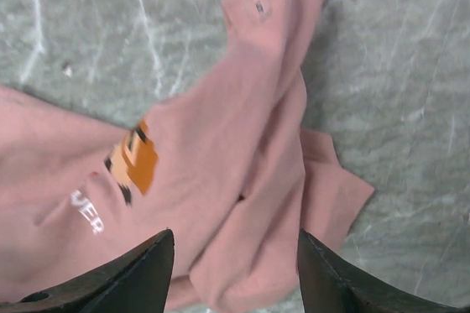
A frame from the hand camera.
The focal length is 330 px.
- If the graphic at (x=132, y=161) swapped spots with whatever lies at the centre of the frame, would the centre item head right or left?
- left
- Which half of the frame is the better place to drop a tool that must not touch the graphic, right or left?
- right
